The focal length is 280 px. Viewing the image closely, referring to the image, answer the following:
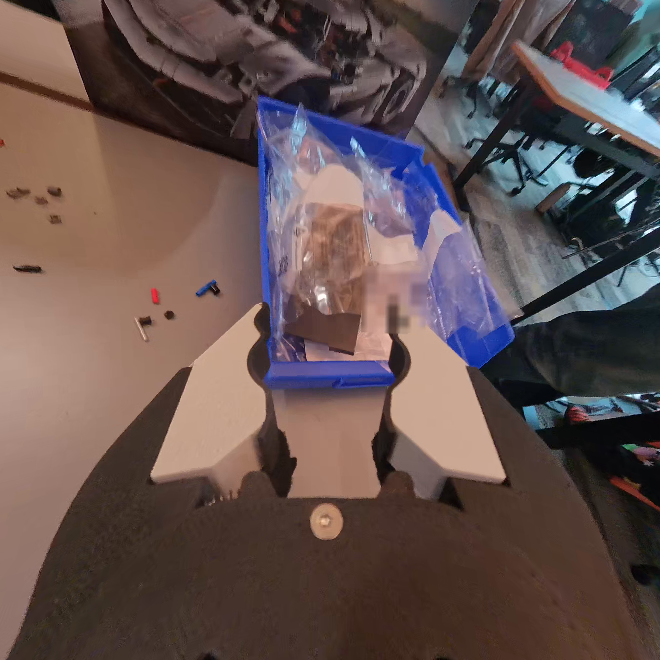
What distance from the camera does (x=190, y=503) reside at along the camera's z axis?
0.181 feet

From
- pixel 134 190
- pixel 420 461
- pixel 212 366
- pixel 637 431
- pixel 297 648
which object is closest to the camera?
pixel 297 648

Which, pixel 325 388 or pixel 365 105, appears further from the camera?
pixel 365 105

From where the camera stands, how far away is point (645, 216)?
189.6 centimetres

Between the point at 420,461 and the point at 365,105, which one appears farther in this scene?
the point at 365,105

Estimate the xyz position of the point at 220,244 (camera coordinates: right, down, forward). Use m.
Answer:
(-0.124, -0.096, 0.313)

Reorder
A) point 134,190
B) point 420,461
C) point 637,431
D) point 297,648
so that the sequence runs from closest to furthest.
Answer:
point 297,648 < point 420,461 < point 134,190 < point 637,431

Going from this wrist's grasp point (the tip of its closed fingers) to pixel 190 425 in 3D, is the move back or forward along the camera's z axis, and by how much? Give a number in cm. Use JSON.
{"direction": "back", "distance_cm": 8.2}

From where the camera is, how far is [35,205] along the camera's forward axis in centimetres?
26.6

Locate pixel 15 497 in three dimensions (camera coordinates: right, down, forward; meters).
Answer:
(-0.197, 0.105, 0.174)

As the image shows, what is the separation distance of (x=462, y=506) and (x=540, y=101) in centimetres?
247.2

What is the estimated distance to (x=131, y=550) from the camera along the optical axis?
0.049m

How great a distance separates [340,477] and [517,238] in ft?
7.566

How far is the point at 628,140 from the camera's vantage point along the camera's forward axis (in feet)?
4.299

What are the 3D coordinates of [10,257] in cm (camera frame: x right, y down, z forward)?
(-27.4, -6.2, 23.7)

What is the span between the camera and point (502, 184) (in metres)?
2.318

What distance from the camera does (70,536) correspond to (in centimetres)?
5.0

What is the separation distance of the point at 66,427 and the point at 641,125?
8.346 ft

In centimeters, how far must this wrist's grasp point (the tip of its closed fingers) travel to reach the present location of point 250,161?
34.6

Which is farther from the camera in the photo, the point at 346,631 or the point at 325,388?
the point at 325,388

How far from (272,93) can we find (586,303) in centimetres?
234.8

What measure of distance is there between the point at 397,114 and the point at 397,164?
53mm

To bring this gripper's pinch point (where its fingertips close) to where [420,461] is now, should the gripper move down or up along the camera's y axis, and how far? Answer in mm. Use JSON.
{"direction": "down", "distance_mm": 46}

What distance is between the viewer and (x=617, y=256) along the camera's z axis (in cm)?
81.9

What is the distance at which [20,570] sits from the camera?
16.1 centimetres

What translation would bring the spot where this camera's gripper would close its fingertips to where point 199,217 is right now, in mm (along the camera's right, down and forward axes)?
(-152, -116, 169)
